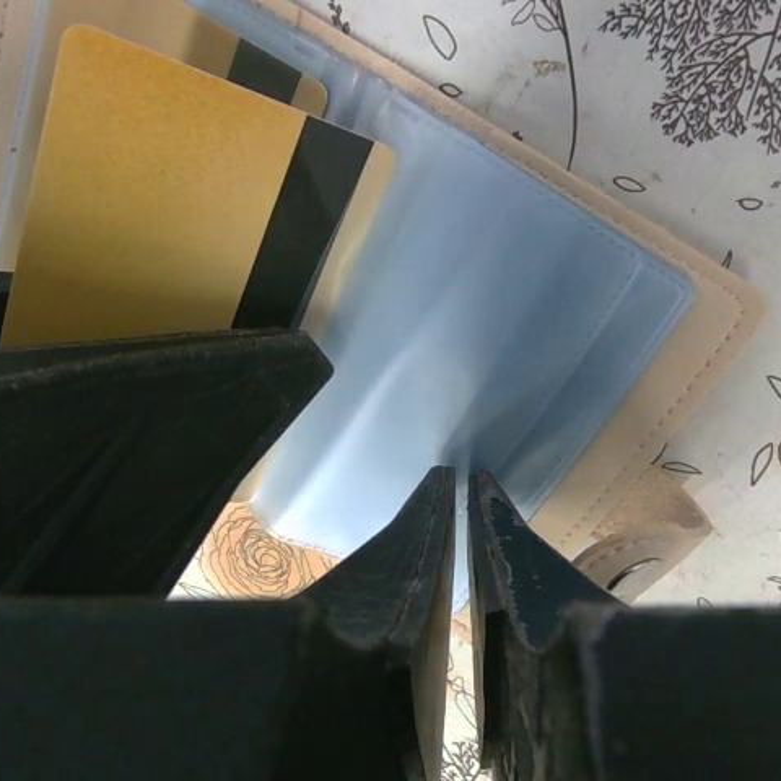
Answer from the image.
Teleop check — nudging the hand 30 millimetres forward, would it still be short of the gold credit card located at (205, 194)? (yes/no)
no
The gold credit card located at (205, 194) is on the left or the right of the end effector?
left
